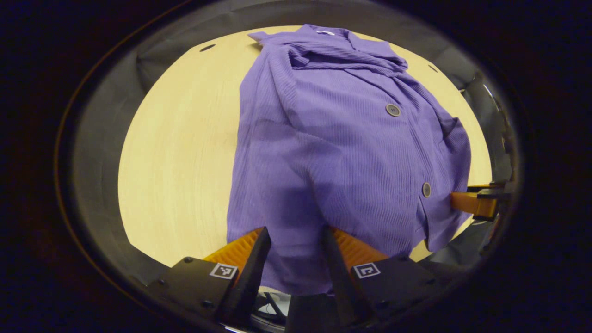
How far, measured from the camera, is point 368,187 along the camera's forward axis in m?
0.148

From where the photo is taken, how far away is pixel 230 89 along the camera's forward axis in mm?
189

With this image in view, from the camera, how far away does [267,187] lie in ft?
0.478

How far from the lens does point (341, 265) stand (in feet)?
0.246

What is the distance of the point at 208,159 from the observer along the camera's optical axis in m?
0.167

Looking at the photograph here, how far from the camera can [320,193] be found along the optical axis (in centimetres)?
14.2

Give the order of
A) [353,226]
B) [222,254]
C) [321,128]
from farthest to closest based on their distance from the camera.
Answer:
[321,128] → [353,226] → [222,254]

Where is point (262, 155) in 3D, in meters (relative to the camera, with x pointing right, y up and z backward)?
(-0.035, 0.019, -0.153)

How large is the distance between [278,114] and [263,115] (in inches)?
0.72

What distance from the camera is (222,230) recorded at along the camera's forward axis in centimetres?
15.2

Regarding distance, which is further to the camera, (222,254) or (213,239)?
(213,239)

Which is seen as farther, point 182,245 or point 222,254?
point 182,245

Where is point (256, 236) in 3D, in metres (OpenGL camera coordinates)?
(-0.036, -0.068, -0.122)

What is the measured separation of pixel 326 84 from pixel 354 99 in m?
0.049

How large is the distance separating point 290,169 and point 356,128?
3.87 inches

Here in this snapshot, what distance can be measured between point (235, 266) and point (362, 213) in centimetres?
13.3

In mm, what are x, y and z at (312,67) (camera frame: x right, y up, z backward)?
(27, 194, -186)

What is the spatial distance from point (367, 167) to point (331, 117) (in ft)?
0.262

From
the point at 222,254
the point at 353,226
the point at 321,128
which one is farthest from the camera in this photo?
the point at 321,128

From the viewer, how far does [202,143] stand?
0.563ft

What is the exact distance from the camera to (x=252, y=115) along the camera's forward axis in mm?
170

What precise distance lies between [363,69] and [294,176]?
0.246 m
